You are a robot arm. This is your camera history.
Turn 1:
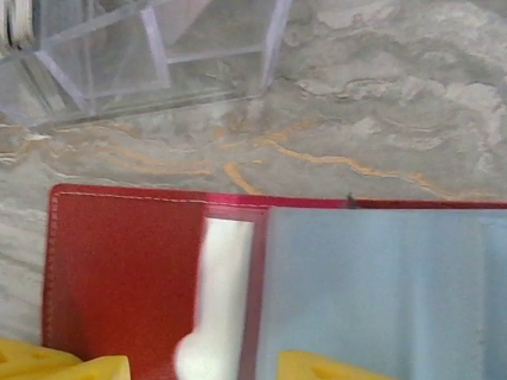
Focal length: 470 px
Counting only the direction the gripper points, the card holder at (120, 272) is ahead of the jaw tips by 5.7 cm.
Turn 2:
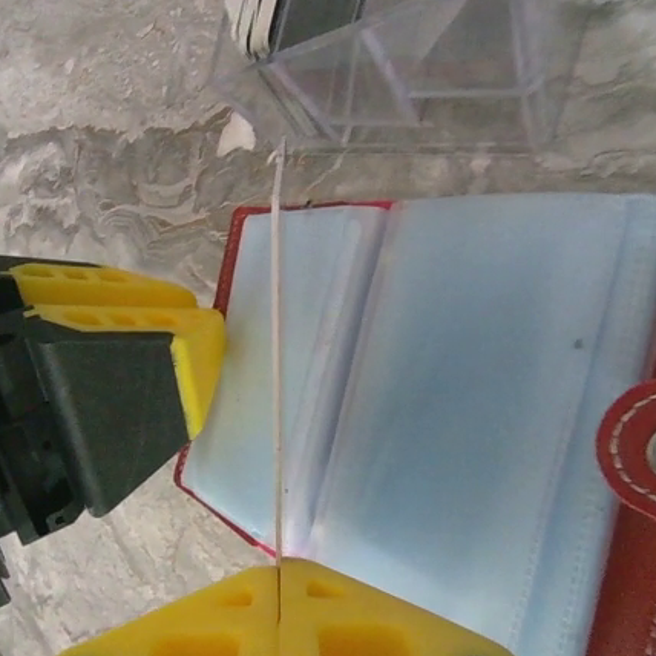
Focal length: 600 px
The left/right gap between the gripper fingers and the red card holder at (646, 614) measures 6.8 cm right.
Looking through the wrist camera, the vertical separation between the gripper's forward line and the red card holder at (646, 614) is 1.6 cm down.
